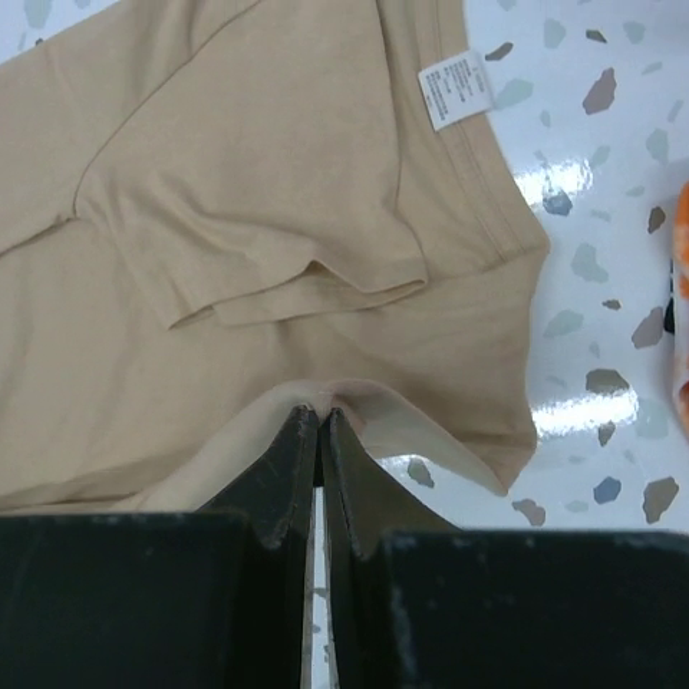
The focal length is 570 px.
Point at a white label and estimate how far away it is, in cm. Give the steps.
Position in the image: (454, 86)
Endpoints: (425, 101), (484, 77)
Size in pixels = √((484 - 425)² + (101 - 77)²) = 64 px
Real size ≈ 3.2 cm
Depth = focal length · real size / size in pixels = 570 · 3.2 / 64 = 28.5 cm
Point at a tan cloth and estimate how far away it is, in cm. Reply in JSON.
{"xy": [203, 204], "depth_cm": 32.4}
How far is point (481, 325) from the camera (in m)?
0.301
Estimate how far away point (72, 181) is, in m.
0.335
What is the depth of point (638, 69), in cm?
27.0
